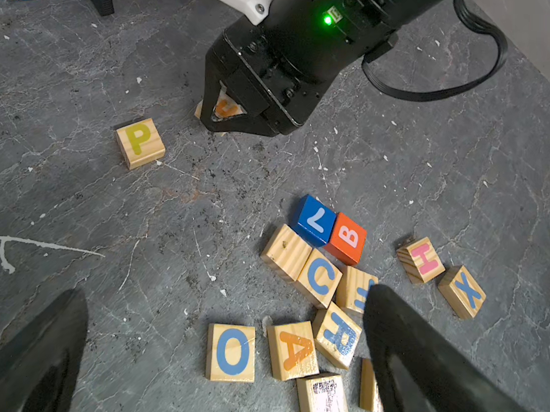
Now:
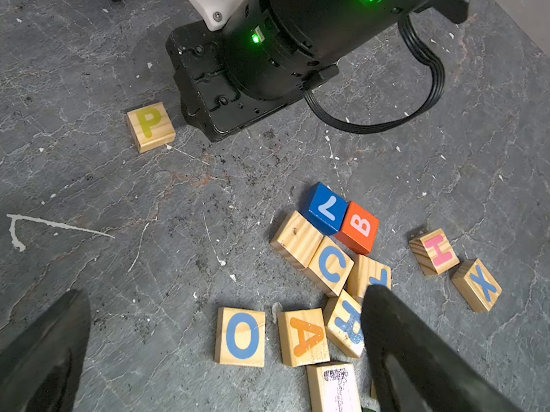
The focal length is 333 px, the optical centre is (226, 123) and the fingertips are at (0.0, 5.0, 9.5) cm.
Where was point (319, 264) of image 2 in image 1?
[308, 276]
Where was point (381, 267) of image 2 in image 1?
[369, 278]
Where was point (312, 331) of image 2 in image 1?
[301, 344]
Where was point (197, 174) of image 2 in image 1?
[187, 189]
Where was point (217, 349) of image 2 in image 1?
[208, 365]
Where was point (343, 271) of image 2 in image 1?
[332, 283]
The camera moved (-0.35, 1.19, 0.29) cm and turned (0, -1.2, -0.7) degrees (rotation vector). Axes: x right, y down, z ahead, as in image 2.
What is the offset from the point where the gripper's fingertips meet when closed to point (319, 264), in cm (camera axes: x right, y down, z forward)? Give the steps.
Match in image 1: (308, 276)
Lens distortion: small
Corrected for the turn = (308, 276) rotated by (0, 1.2, 0.7) degrees = (314, 278)
Parallax in y = 278 - 264 = 14 px
Pixels from centre = 278 - 123 = 155 px
Depth = (focal length × move down - pixels from centre × move ahead) / parallax = (333 × 1.19 - 155 × 0.29) / 14 = (396.27 - 44.95) / 14 = 351.32 / 14 = 25.1 cm
Right of the camera ≈ 7.1 cm
Down from the camera ≈ 10.0 cm
Offset = (right, down, depth) - fingertips = (7.1, 10.0, 25.1) - (0.0, 5.0, 9.5) = (7.1, 5.0, 15.6) cm
Would the fingertips close on that exact spot? no
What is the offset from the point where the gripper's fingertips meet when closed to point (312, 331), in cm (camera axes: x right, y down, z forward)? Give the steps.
Match in image 1: (301, 344)
Lens distortion: small
Corrected for the turn = (301, 344) rotated by (0, 1.2, 0.7) degrees = (306, 346)
Parallax in y = 346 - 331 = 15 px
Pixels from centre = 346 - 123 = 223 px
Depth = (focal length × move down - pixels from centre × move ahead) / parallax = (333 × 1.19 - 223 × 0.29) / 15 = (396.27 - 64.67) / 15 = 331.6 / 15 = 22.1 cm
Right of the camera ≈ 5.7 cm
Down from the camera ≈ 13.0 cm
Offset = (right, down, depth) - fingertips = (5.7, 13.0, 22.1) - (0.0, 5.0, 9.5) = (5.7, 8.0, 12.6) cm
Would the fingertips close on that exact spot? no
